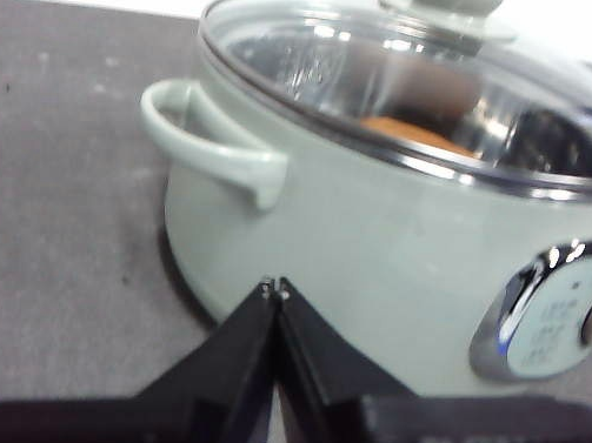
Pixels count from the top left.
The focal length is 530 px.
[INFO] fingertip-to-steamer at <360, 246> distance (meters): 0.075
